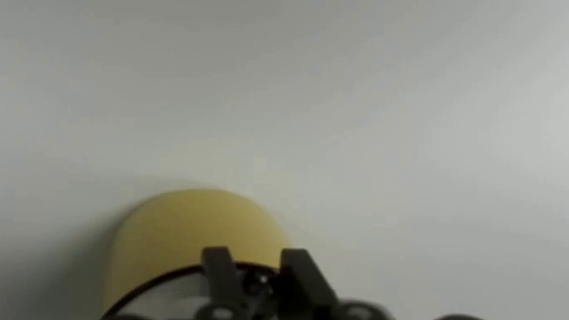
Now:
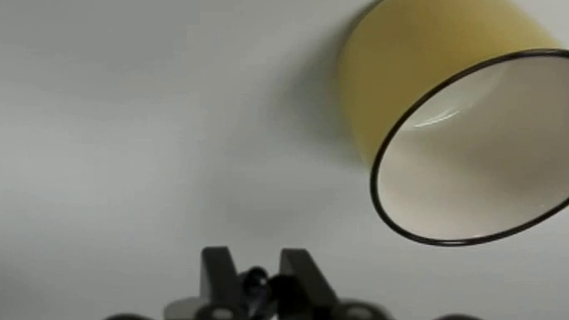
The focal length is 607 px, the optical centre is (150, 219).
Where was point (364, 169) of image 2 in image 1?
out of view
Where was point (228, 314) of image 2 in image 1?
on the gripper
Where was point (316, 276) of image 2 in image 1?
on the gripper
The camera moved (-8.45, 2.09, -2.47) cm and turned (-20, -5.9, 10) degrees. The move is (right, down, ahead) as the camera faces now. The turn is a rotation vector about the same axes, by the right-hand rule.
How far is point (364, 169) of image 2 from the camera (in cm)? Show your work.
Same point in image 1: out of view, so can't triangulate
Depth by eye ≈ 35.8 cm
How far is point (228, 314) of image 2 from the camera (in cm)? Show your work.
Same point in image 1: it moves with the camera, so can't triangulate
Depth by eye ≈ 12.7 cm
